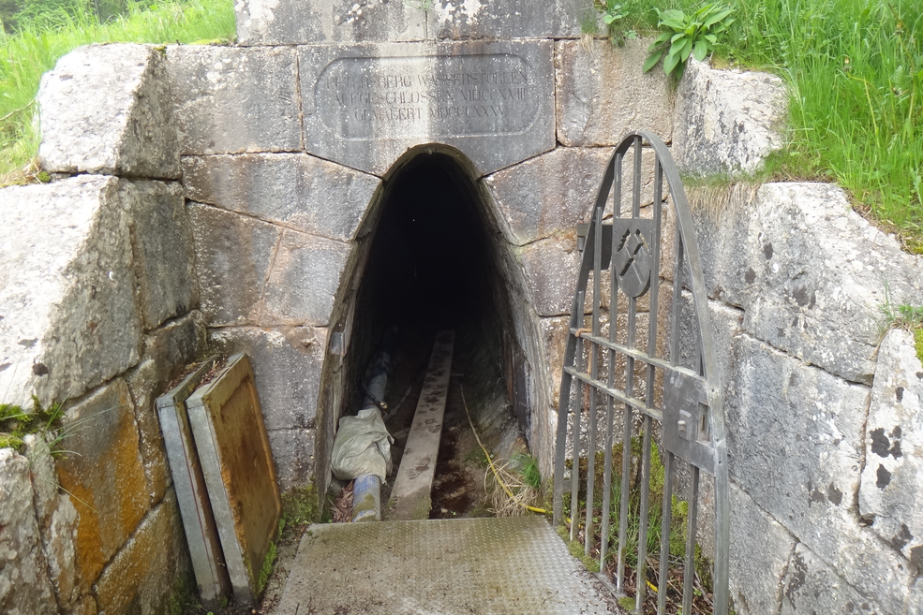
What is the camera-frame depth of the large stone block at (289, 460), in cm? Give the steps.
Edge pixels: (286, 428), (286, 491)
True size across the line of sight ≈ 32.6 cm
Apparent size = 491 - 428 = 63 px
Focal length ≈ 580 px
Depth = focal length × true size / apparent size = 580 × 32.6 / 63 = 300.1 cm
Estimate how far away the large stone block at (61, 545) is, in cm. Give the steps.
Edge pixels: (61, 494), (63, 611)
True size across the line of sight ≈ 32.0 cm
Apparent size = √((63 - 61)² + (611 - 494)²) = 117 px
Depth = focal length × true size / apparent size = 580 × 32.0 / 117 = 158.6 cm
